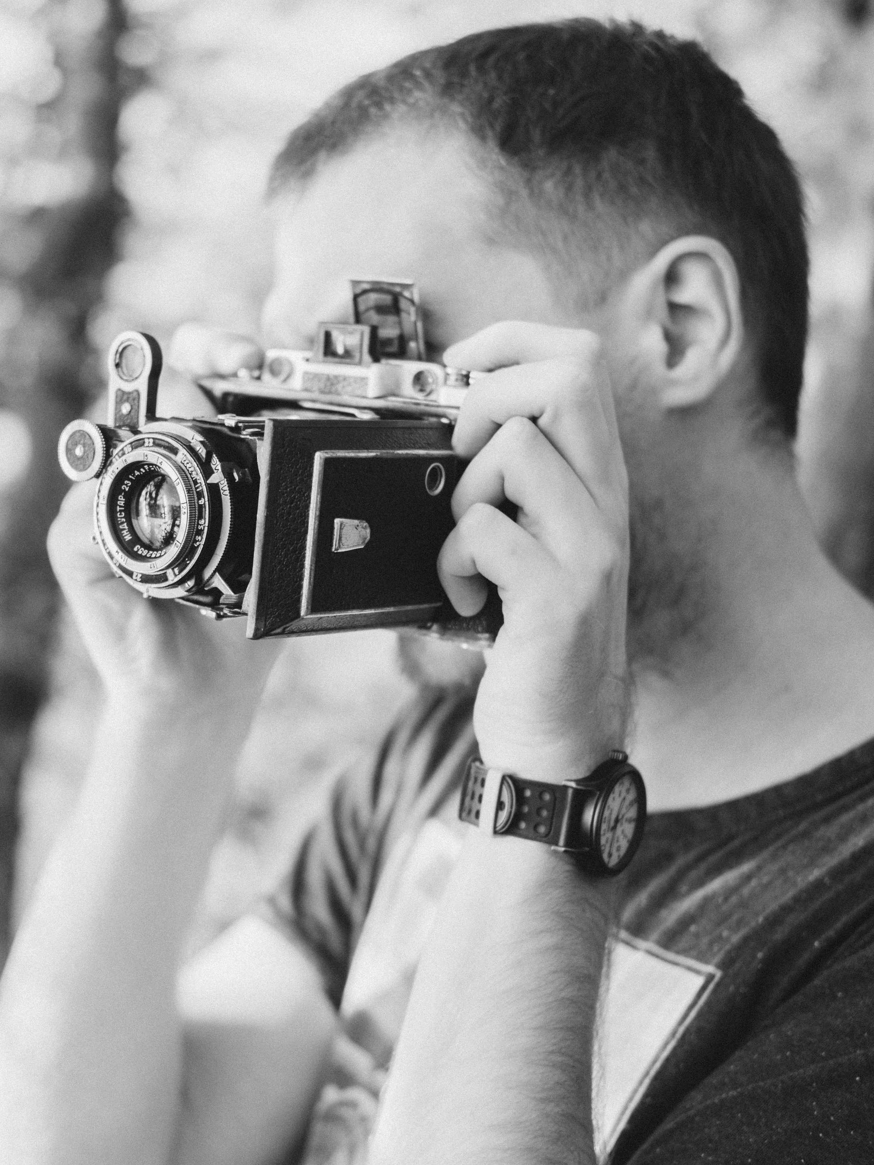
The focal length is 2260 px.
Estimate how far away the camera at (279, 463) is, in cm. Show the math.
Edges: (59, 466), (466, 466)
Physical size ~ 14.1 cm
Size in pixels = 466 - 59 = 407 px
Depth = focal length * physical size / size in pixels = 2260 * 14.1 / 407 = 78.3 cm
